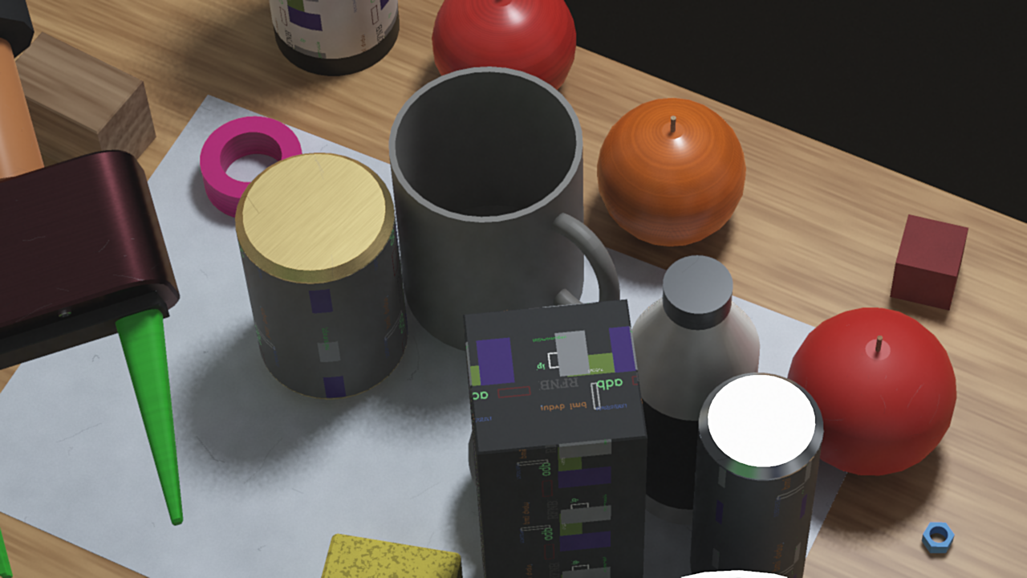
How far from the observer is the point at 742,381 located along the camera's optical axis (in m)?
1.117

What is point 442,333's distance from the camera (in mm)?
1285

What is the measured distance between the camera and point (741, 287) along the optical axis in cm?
130.6

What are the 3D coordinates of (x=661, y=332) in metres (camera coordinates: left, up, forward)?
(-0.064, -0.019, 1.131)

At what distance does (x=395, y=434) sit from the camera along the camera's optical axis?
1.263 meters

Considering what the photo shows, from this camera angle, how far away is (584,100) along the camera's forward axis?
137.5 cm

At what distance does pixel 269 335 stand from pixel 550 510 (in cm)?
23.8

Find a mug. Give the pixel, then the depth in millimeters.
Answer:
(491, 171), 1309 millimeters

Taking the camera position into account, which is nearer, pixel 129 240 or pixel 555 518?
pixel 129 240

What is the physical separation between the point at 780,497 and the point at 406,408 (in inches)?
9.19

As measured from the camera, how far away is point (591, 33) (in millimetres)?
1836

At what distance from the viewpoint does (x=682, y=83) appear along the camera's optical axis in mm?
1829

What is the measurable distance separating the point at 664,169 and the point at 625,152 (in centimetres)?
2.3

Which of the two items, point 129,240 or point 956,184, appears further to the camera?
point 956,184

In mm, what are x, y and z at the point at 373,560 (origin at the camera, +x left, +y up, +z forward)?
(64, -124, 1188)

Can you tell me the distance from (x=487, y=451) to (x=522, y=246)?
21.7 cm

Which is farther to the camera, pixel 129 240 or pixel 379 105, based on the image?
pixel 379 105

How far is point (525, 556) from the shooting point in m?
1.088
